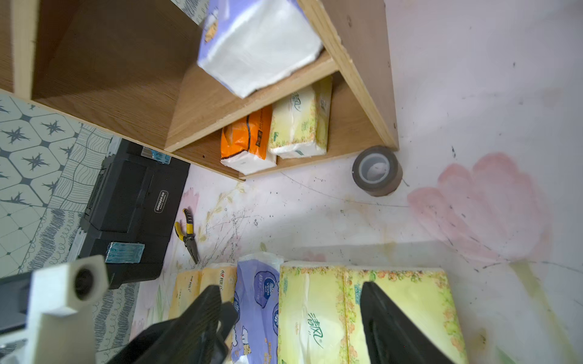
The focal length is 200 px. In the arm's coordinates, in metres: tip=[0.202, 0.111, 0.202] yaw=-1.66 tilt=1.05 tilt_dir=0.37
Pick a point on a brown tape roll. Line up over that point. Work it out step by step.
Brown tape roll: pixel (377, 171)
Going straight down, the gripper lands at: (392, 284)
Error right in the image ≈ 0.011 m, ignoring height (the point only appears left of the landing spot because of the viewpoint)
Error up in the image ≈ 0.122 m
Image right, in the arm's axes = (cos(yaw), sin(yaw)) = (cos(-1.66), sin(-1.66)) = (-0.089, -0.996)
Image up, in the arm's axes = (-sin(yaw), cos(yaw)) = (0.996, -0.089)
Move = error right × image right + error up × image up = 0.011 × (-0.089, -0.996) + 0.122 × (0.996, -0.089) = (0.121, -0.022) m
New position = tip + move = (0.202, 0.111) + (0.121, -0.022) = (0.323, 0.089) m
Distance to move = √(0.121² + (-0.022)²) = 0.123 m
Lined up to begin with (within 0.02 m)? 0.123 ≥ 0.02, so no
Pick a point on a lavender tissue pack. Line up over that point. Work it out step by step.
Lavender tissue pack: pixel (256, 302)
Going straight down, the gripper lands at: (392, 284)
Error right in the image ≈ -0.174 m
Error up in the image ≈ -0.025 m
Image right, in the arm's axes = (cos(yaw), sin(yaw)) = (cos(-1.66), sin(-1.66)) = (-0.089, -0.996)
Image up, in the arm's axes = (-sin(yaw), cos(yaw)) = (0.996, -0.089)
Move = error right × image right + error up × image up = -0.174 × (-0.089, -0.996) + (-0.025) × (0.996, -0.089) = (-0.009, 0.176) m
New position = tip + move = (0.202, 0.111) + (-0.009, 0.176) = (0.193, 0.287) m
Distance to move = √((-0.009)² + 0.176²) = 0.176 m
Lined up to begin with (within 0.02 m)? 0.176 ≥ 0.02, so no
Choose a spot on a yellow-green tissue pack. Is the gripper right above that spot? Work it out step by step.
Yellow-green tissue pack: pixel (298, 133)
Going straight down, the gripper lands at: (392, 284)
Error right in the image ≈ -0.078 m
Error up in the image ≈ 0.190 m
Image right, in the arm's axes = (cos(yaw), sin(yaw)) = (cos(-1.66), sin(-1.66)) = (-0.089, -0.996)
Image up, in the arm's axes = (-sin(yaw), cos(yaw)) = (0.996, -0.089)
Move = error right × image right + error up × image up = -0.078 × (-0.089, -0.996) + 0.190 × (0.996, -0.089) = (0.196, 0.061) m
New position = tip + move = (0.202, 0.111) + (0.196, 0.061) = (0.398, 0.172) m
Distance to move = √(0.196² + 0.061²) = 0.205 m
Lined up (within 0.02 m)? 0.205 ≥ 0.02, so no
